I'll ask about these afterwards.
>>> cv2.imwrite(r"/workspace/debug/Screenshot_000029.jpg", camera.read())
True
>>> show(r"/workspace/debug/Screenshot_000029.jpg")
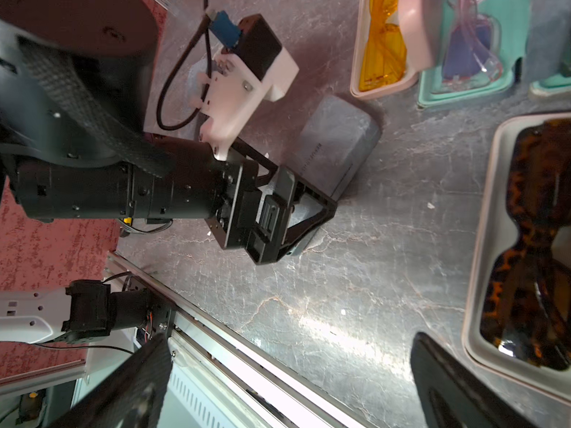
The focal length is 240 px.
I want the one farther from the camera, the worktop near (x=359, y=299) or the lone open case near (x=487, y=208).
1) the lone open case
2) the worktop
2
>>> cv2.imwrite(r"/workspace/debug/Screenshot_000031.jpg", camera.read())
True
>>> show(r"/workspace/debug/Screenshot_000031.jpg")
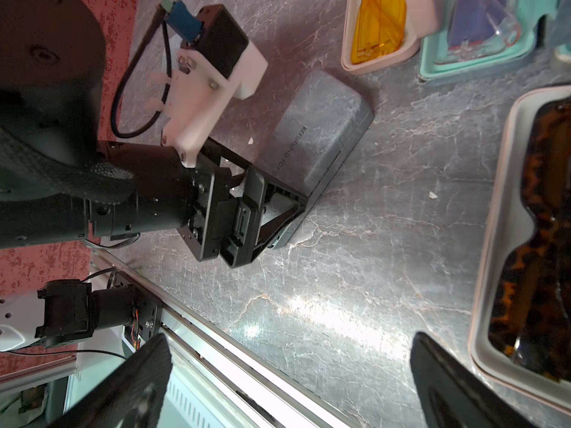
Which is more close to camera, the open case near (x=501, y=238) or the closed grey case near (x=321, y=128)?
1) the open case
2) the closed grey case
1
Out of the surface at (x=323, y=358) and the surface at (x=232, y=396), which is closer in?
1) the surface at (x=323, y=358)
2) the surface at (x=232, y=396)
1
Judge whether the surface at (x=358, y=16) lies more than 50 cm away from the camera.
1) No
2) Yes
1
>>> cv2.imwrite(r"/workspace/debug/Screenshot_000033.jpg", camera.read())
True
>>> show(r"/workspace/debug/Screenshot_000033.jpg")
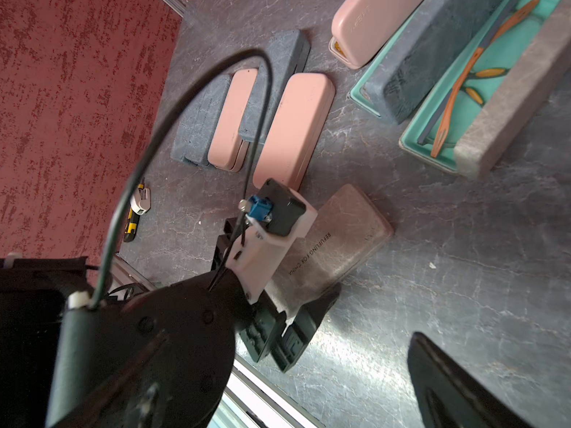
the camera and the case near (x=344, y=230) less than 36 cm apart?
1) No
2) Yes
2
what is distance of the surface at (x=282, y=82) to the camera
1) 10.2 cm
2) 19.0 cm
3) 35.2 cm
3
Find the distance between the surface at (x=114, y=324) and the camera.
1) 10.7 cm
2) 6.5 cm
1
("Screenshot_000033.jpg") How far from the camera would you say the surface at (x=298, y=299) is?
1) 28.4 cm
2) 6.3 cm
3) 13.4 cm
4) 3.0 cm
1
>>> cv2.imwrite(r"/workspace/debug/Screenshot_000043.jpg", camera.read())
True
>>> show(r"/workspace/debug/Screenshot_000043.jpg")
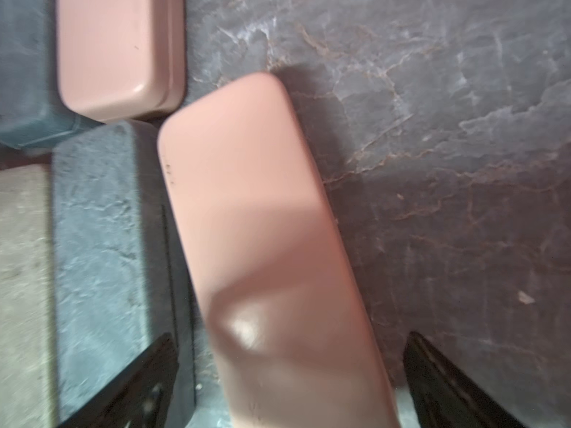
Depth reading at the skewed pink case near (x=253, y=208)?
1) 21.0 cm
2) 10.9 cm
2
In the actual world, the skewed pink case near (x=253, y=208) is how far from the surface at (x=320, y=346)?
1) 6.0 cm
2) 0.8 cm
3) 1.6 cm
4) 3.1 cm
1
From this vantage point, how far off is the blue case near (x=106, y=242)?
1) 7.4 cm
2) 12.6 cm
2
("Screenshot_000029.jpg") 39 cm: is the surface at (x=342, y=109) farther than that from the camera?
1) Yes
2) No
2
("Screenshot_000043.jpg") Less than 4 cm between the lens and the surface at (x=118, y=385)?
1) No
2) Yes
1
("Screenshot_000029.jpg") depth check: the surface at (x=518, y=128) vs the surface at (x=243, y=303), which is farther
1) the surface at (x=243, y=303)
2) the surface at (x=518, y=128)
1
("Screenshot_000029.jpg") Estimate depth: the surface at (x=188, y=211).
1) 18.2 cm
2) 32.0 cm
1
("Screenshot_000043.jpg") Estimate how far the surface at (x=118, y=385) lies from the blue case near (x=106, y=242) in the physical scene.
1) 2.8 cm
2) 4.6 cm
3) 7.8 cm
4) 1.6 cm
3
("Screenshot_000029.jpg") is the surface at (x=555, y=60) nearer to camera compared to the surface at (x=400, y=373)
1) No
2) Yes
2
